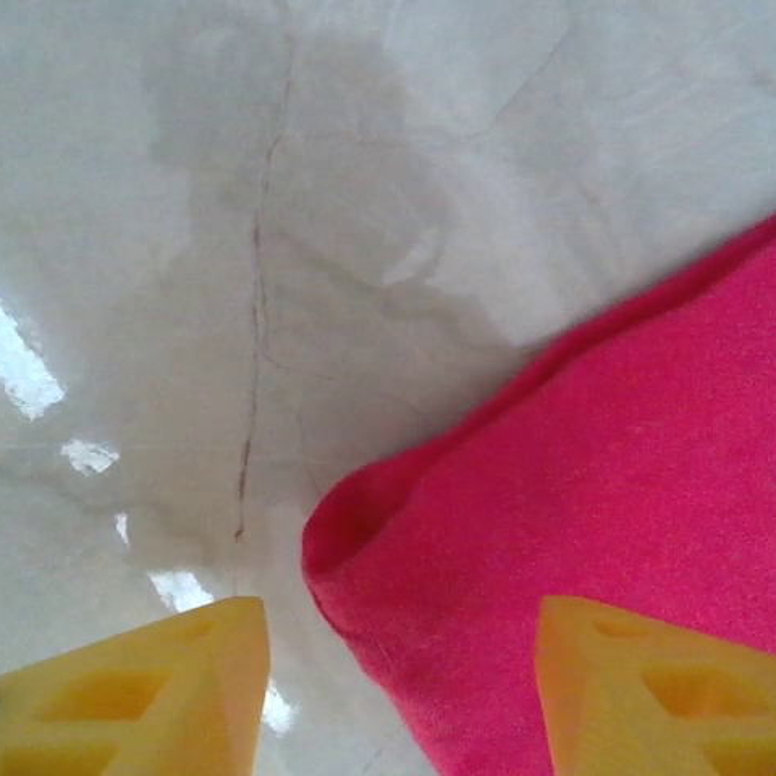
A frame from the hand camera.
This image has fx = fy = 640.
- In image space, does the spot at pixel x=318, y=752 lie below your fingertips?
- Yes.
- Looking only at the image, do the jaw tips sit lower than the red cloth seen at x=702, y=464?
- Yes.
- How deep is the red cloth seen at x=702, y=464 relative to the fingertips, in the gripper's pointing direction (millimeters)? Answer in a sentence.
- In the pointing direction, the distance still to close between the jaws and the red cloth seen at x=702, y=464 is 25 millimeters.
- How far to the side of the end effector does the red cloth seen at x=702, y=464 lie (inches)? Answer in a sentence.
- Taken left-right from the claw, the red cloth seen at x=702, y=464 is located 2.1 inches right.
